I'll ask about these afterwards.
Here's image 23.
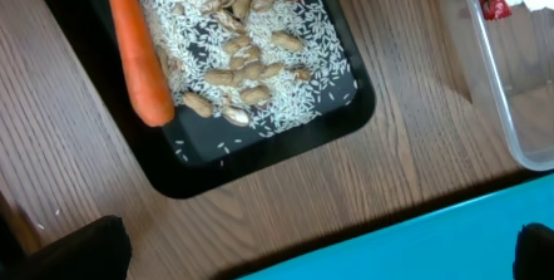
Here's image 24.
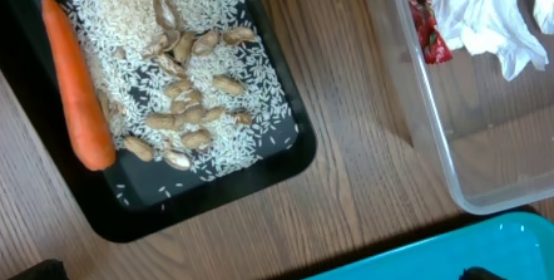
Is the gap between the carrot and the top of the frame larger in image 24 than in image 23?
Yes.
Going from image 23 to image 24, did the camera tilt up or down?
Up.
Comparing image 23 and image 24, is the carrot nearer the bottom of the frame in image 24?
Yes.
